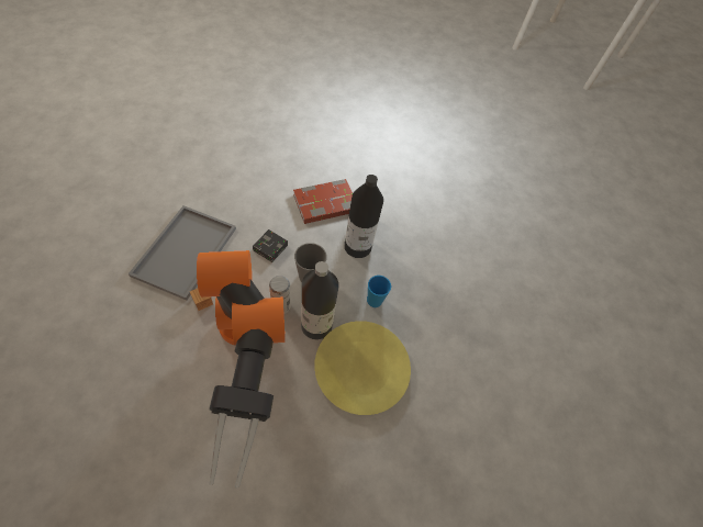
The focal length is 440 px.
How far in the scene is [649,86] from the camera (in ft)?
6.719

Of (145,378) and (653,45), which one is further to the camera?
(653,45)

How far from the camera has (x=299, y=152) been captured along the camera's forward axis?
62.66 inches

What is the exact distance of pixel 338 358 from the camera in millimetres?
1194

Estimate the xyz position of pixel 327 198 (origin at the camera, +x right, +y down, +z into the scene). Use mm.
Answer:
(-78, -215, 1459)

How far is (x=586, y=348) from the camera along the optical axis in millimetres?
1292

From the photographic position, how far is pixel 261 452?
1.054 meters

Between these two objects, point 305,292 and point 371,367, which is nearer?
point 305,292

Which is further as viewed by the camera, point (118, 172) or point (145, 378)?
point (118, 172)

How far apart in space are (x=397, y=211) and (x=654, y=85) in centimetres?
152.1

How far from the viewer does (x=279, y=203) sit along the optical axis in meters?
1.458

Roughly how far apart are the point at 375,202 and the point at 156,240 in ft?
2.177

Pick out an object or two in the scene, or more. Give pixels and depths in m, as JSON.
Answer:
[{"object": "cup", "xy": [378, 288], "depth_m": 1.285}, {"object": "plate", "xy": [363, 368], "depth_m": 1.186}, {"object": "bottle", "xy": [364, 219], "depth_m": 1.210}]

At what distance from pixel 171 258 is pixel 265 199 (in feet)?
1.153

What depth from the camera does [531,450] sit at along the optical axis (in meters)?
1.122

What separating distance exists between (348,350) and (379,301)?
0.162m

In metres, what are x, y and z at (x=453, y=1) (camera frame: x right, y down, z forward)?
(0.521, -1.343, 2.270)

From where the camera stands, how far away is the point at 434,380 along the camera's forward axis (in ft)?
3.914
